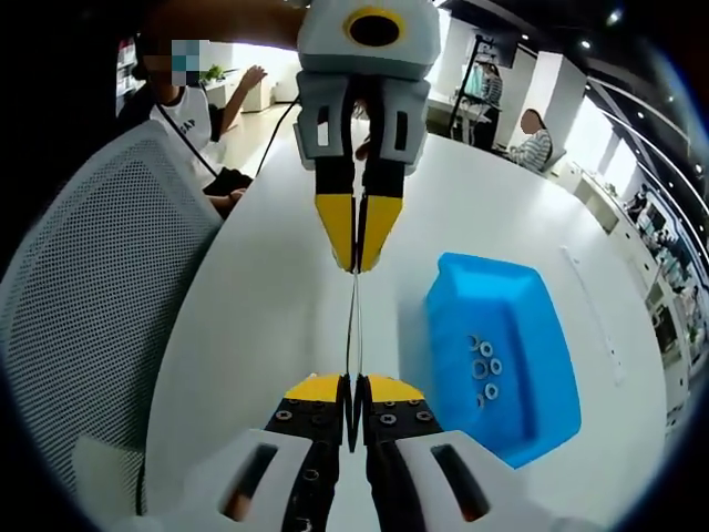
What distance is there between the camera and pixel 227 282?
0.631ft

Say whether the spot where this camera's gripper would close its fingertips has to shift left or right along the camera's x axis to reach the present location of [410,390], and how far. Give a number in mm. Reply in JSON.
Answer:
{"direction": "right", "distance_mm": 19}

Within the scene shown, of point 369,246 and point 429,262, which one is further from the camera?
point 429,262

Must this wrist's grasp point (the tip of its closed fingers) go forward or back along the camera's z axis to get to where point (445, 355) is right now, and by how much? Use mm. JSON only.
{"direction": "forward", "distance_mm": 27}

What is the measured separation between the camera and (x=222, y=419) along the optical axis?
0.120 m

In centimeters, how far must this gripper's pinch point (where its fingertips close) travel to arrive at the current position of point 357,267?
6.6

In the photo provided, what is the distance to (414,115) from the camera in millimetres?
115

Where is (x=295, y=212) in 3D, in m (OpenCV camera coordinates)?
(-0.072, -0.070, 0.266)

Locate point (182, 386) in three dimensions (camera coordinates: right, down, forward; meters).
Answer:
(-0.133, 0.088, 0.126)

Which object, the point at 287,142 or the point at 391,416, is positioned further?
the point at 287,142

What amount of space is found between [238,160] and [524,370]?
2.359 meters

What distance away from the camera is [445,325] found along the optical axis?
0.525ft

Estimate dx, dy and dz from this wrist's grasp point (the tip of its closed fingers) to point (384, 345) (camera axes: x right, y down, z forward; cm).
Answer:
(1.9, -0.3, 5.2)

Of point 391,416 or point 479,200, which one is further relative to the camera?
point 479,200

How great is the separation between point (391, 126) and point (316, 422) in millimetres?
148

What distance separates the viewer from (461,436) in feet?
0.175

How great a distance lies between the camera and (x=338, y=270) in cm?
21.9

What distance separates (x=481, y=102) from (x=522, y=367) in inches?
75.28

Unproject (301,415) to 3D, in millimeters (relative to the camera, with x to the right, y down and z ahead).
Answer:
(-19, 50, 69)

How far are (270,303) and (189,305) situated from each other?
7.9 cm

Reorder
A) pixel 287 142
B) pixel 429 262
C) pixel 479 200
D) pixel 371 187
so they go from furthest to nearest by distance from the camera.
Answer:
pixel 287 142, pixel 479 200, pixel 429 262, pixel 371 187

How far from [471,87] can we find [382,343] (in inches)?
75.31

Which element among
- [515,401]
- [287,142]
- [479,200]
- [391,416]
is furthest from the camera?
[287,142]

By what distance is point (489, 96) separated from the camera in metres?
1.216

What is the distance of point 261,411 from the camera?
0.429ft

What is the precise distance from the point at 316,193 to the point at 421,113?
0.082m

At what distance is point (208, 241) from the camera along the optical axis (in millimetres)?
232
